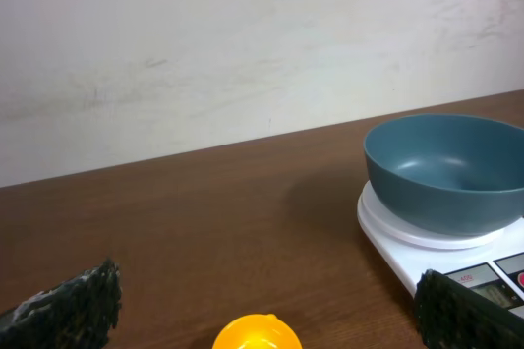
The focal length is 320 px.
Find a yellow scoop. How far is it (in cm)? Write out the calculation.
Pixel: (258, 330)
Edge pixels: (221, 331), (292, 331)
Size in pixels = 292 − 221 = 71 px
Physical size ≈ 5.3 cm
Distance = focal length × physical size / size in pixels = 320 × 5.3 / 71 = 23.9 cm
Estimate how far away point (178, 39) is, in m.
0.53
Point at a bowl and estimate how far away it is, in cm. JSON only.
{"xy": [463, 168], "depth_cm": 37.0}
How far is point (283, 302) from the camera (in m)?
0.30
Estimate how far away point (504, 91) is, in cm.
71.7
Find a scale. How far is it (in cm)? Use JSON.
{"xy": [513, 263], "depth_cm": 28.0}
